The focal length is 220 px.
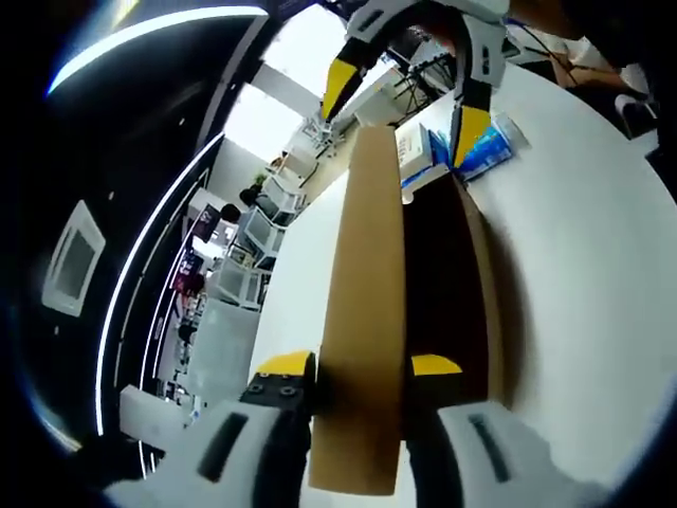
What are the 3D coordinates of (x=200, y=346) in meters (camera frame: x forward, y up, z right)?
(0.736, -0.388, -0.659)

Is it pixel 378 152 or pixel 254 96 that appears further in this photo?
pixel 254 96

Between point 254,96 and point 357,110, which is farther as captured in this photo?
point 254,96

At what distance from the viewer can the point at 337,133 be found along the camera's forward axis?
13.500ft

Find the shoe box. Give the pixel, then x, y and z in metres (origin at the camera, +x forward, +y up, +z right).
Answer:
[458,292], at (0.166, -0.030, 0.085)

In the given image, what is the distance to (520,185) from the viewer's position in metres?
0.25

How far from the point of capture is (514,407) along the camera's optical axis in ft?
0.48

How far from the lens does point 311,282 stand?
24.50 inches

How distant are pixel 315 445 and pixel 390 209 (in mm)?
143

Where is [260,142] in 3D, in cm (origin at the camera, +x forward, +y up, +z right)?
(446.9, 269.0, -220.4)

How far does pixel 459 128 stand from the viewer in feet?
0.41

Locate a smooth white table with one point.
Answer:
[571, 265]

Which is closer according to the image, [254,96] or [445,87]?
[445,87]

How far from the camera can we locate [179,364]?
12.030 ft

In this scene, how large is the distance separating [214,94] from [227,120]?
1.20 meters

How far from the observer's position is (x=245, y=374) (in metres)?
0.77

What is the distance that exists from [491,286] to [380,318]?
0.16 metres

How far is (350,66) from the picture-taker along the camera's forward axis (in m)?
0.11

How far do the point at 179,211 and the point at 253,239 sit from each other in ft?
12.96
